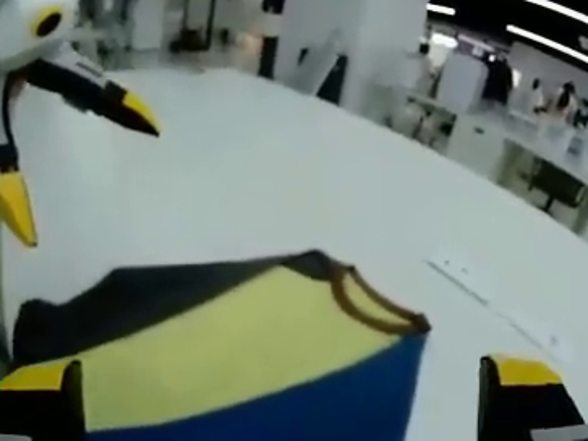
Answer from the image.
distance camera the white table at pixel (285, 180)
In feet, please. Tell me briefly.
Maybe 2.2 feet.

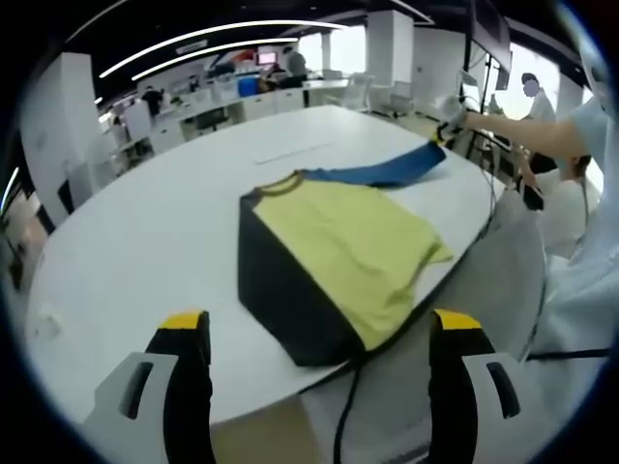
distance camera pixel (392, 357)
In feet, please. Tell me briefly.
Maybe 0.7 feet.

